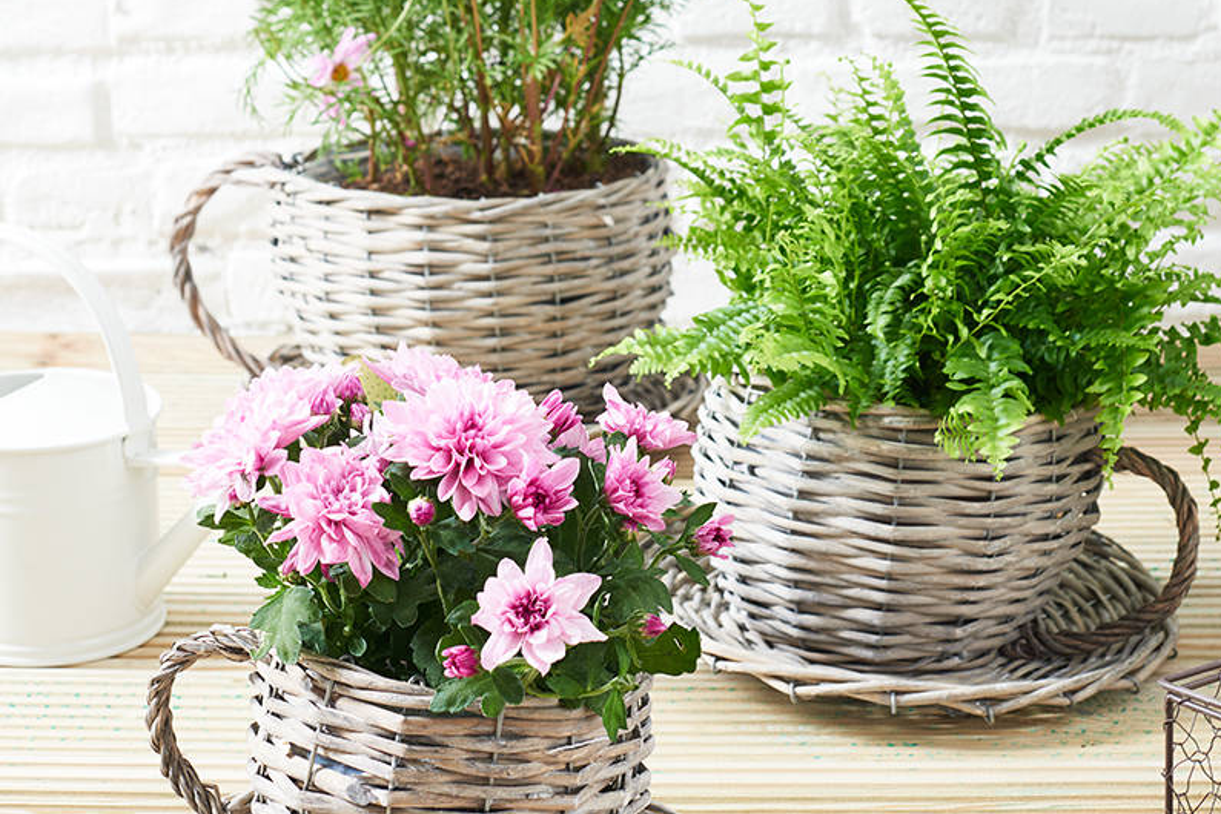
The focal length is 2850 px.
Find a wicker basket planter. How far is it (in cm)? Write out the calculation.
Position in the image: (452, 271)
Edge pixels: (171, 248), (668, 284)
Size in pixels = √((668 − 171)² + (284 − 248)²) = 498 px
Real size ≈ 29.7 cm
Distance from the camera = focal length × real size / size in pixels = 2850 × 29.7 / 498 = 170.0 cm
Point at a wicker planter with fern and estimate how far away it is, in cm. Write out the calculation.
Position in the image: (934, 354)
Edge pixels: (799, 679), (965, 52)
Size in pixels = √((965 − 799)² + (679 − 52)²) = 649 px
Real size ≈ 32.0 cm
Distance from the camera = focal length × real size / size in pixels = 2850 × 32.0 / 649 = 140.5 cm
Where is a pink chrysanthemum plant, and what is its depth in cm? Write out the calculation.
Position in the image: (459, 530)
Edge pixels: (188, 456), (704, 581)
Size in pixels = √((704 − 188)² + (581 − 456)²) = 531 px
Real size ≈ 21.1 cm
Distance from the camera = focal length × real size / size in pixels = 2850 × 21.1 / 531 = 113.2 cm
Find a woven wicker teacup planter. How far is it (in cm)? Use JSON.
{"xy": [420, 808], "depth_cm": 113.0}
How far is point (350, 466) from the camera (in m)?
1.121
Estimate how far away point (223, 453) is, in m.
1.145
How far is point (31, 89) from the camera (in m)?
2.155
